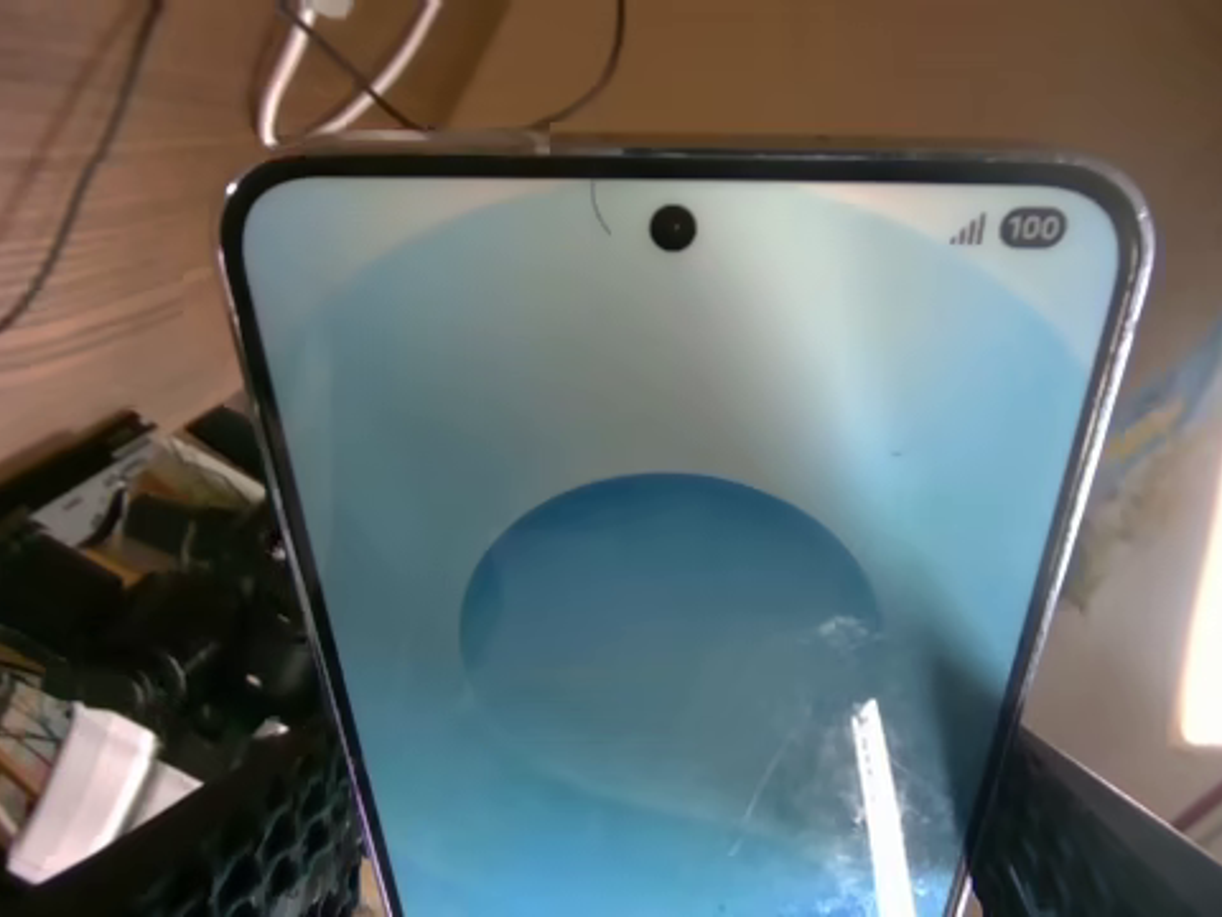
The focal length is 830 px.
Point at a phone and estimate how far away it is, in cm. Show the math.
Position in the image: (686, 393)
Opposite edges: (286, 532), (1073, 532)
Span in pixels = 1073 - 286 = 787 px
Physical span: about 7.2 cm
Depth = focal length * physical span / span in pixels = 830 * 7.2 / 787 = 7.6 cm
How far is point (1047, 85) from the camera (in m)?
0.778
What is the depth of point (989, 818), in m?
0.089
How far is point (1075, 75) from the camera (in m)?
0.772
